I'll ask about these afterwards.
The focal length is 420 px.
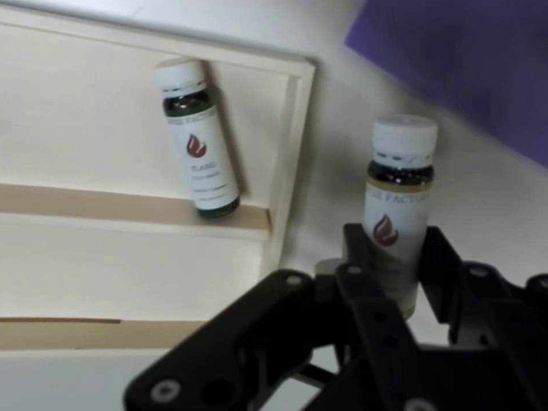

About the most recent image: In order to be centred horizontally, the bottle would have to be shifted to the right.
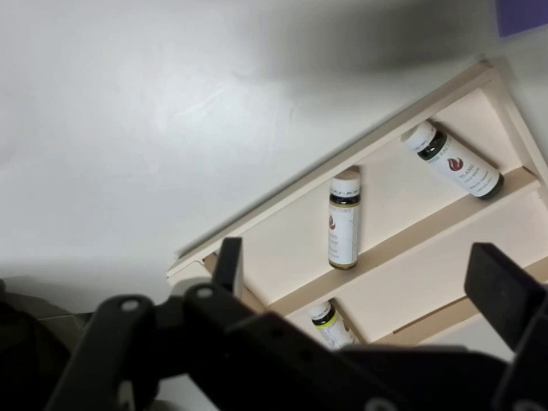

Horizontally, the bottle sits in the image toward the right.
